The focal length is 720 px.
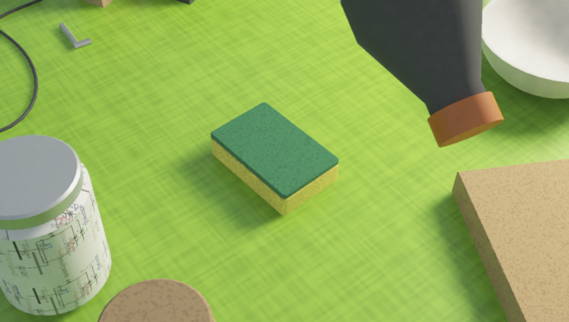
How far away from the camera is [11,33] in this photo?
2.697 feet

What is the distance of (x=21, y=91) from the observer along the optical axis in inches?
29.66

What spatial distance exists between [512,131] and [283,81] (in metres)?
0.242

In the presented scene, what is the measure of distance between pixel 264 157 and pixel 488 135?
0.233 m

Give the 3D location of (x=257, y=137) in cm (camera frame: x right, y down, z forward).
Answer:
(-2.5, -2.2, 67.1)

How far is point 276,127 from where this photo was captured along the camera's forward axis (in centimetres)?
68.0

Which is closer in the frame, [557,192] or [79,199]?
[79,199]

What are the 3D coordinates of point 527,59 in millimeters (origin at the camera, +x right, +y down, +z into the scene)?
(269, -113, 798)

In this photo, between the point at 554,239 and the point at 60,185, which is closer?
the point at 60,185

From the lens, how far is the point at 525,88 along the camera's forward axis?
730 mm

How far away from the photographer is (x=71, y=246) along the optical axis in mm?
522

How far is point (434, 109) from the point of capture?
310 millimetres

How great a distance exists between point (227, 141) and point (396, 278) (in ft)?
0.648

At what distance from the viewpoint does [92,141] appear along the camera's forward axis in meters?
0.705

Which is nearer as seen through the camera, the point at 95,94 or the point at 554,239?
the point at 554,239

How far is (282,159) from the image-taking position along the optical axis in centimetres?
65.1

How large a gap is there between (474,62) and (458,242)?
1.139 ft

